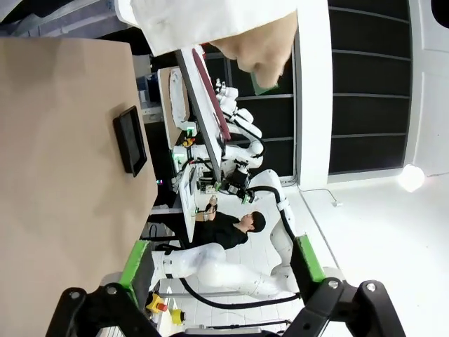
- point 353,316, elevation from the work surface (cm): 35.3
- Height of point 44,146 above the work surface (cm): 0.0
